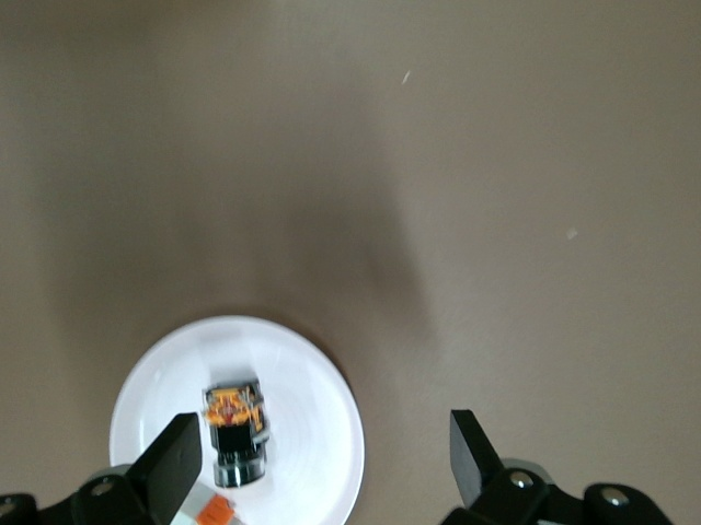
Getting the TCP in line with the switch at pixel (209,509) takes 0.091 m left and 0.132 m down.
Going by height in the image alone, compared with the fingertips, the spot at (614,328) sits higher.
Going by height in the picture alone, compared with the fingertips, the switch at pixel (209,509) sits lower.
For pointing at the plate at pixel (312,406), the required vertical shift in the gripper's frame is down.
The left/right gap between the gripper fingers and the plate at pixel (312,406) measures 0.018 m left.
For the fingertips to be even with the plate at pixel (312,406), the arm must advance 0.143 m.
